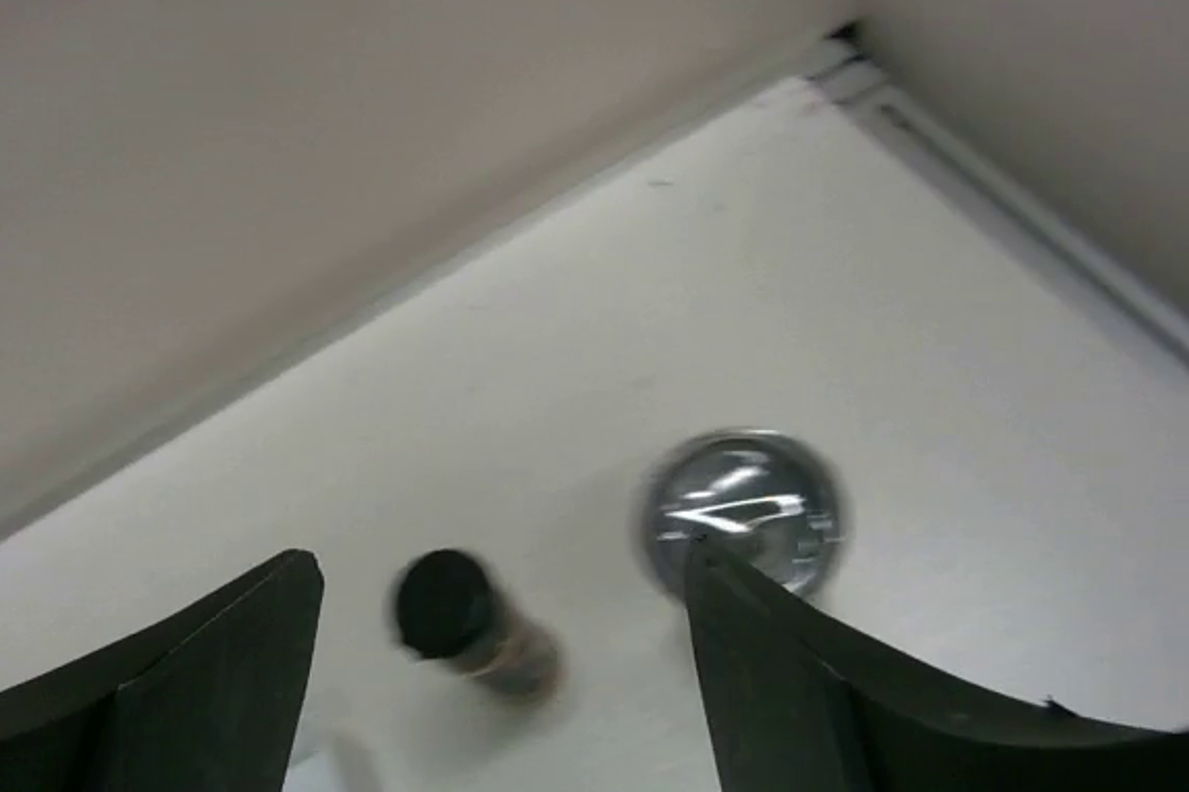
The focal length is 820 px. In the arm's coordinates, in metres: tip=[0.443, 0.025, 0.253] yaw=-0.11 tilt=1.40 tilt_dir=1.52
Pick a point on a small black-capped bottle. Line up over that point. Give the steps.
Small black-capped bottle: pixel (452, 616)
Where the gripper would land: (693, 766)
Error right in the image: about -0.065 m
Error up in the image: about 0.038 m
Image right, in the arm's axes = (cos(yaw), sin(yaw)) = (cos(-0.11), sin(-0.11)) = (0.994, -0.110)
Image up, in the arm's axes = (-sin(yaw), cos(yaw)) = (0.110, 0.994)
Move = error right * image right + error up * image up = -0.065 * (0.994, -0.110) + 0.038 * (0.110, 0.994) = (-0.060, 0.045) m
New position = tip + move = (0.443, 0.025) + (-0.060, 0.045) = (0.383, 0.070) m
Length of the move = sqrt((-0.060)^2 + 0.045^2) = 0.075 m
Lined up already (within 0.02 m)? 0.075 >= 0.02, so no
